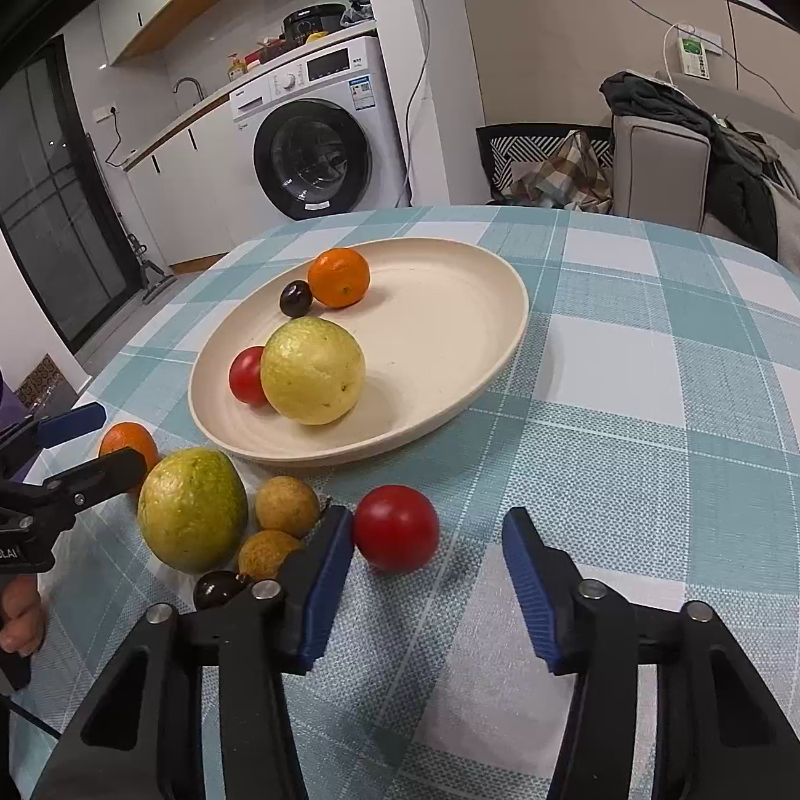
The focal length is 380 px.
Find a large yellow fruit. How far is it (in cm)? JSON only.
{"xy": [313, 379], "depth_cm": 14.5}
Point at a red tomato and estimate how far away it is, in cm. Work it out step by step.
Position in the image: (396, 528)
Edge pixels: (396, 485), (396, 573)
Size in the image = 573 - 485 = 88 px
Real size ~ 2.8 cm
Depth = focal length * real size / size in the image = 380 * 2.8 / 88 = 12.1 cm
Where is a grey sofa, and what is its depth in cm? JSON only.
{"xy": [661, 169], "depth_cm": 53.9}
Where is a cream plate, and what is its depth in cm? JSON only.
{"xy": [441, 345], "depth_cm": 20.2}
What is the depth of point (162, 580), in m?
0.137
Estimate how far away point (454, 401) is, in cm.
13.9
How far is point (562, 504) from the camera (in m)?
0.136
